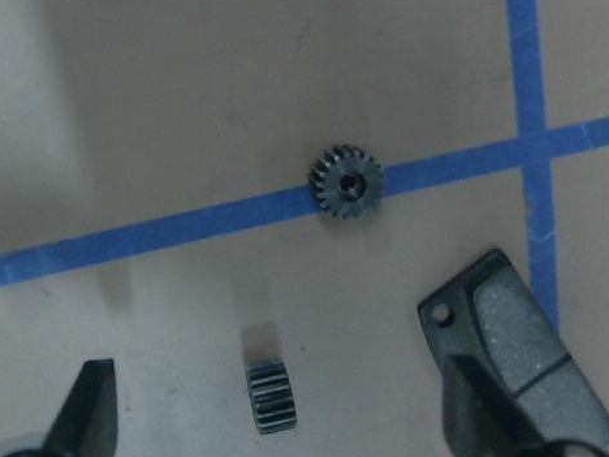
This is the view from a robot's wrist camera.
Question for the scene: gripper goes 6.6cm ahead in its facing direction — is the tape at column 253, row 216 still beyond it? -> no
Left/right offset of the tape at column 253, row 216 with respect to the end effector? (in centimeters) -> Roughly 0.5cm left for the tape at column 253, row 216.
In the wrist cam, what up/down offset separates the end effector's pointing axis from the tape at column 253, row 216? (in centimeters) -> I'd say 3.6cm up.
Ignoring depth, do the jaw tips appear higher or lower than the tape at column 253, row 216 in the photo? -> The jaw tips are lower in the photo.
